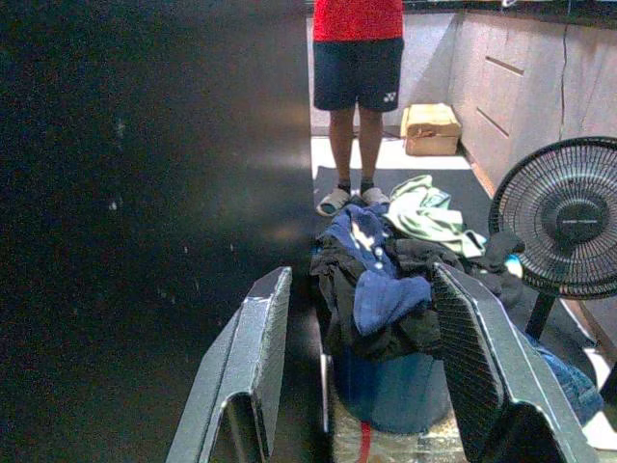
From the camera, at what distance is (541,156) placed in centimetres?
81.4

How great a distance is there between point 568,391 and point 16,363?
1082mm

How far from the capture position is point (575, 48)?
121.1 cm

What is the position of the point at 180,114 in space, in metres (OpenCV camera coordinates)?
(-0.055, -0.049, 0.165)

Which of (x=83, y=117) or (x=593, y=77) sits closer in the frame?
(x=83, y=117)

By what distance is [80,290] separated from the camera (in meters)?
0.108

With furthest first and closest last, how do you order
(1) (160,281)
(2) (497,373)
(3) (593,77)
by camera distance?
(3) (593,77)
(1) (160,281)
(2) (497,373)

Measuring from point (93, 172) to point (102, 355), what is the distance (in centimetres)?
5.4

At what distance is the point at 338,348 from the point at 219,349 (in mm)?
450

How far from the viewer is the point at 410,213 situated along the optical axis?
0.660 metres

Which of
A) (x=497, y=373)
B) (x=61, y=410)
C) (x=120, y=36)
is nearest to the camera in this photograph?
(x=497, y=373)

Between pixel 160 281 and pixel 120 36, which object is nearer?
pixel 120 36

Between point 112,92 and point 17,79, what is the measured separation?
3.3 centimetres

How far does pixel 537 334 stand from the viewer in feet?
3.364

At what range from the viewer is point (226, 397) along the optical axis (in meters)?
0.068

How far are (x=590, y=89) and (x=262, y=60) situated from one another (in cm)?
122.1

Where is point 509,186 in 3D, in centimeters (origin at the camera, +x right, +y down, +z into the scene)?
(42.6, -9.7, 84.1)

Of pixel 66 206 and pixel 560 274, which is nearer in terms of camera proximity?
pixel 66 206

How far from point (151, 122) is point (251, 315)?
93 mm

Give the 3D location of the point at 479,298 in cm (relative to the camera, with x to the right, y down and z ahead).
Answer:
(3.8, 1.5, 8.8)

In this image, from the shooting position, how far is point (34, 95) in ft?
0.301

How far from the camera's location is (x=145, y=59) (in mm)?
135

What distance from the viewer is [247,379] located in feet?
0.232
